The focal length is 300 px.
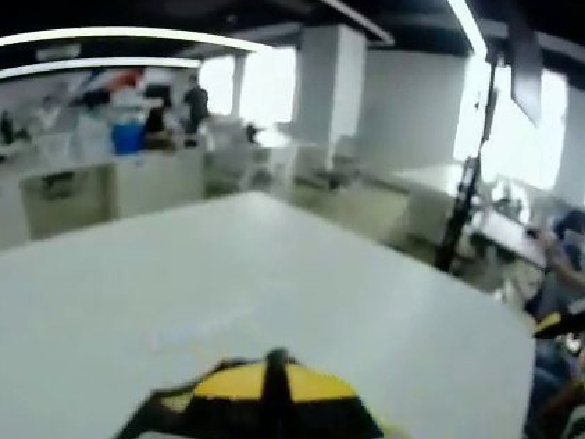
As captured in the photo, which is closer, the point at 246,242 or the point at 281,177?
the point at 246,242

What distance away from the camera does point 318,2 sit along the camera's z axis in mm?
3218

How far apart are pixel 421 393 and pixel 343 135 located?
4.111 metres

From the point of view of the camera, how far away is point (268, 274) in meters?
0.693

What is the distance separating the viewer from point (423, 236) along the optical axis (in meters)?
2.896

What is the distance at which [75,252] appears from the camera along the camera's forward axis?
646mm

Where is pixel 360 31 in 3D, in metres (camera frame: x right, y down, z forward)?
(1.136, -3.041, 3.980)

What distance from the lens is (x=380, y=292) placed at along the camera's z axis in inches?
26.30

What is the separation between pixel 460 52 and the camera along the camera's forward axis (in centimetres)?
359.7

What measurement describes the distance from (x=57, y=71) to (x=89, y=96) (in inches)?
35.60

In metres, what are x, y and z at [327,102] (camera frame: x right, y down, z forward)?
(0.533, -1.755, 4.160)

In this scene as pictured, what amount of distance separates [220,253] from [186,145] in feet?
6.507

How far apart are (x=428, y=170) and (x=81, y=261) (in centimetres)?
312.4

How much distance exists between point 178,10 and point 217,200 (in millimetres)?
3944

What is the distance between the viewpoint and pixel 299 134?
4606 mm

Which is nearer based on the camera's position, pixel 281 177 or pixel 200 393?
pixel 200 393

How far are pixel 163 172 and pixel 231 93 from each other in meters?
3.947

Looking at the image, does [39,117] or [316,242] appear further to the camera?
[39,117]

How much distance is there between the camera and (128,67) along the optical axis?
4624 millimetres

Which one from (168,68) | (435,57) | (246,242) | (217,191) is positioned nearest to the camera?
(246,242)

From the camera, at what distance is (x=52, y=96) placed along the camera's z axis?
3.761 metres

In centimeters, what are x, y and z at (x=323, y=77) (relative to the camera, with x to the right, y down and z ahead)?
(48.6, -215.9, 410.2)

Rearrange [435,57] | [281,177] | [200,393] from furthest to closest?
1. [435,57]
2. [281,177]
3. [200,393]
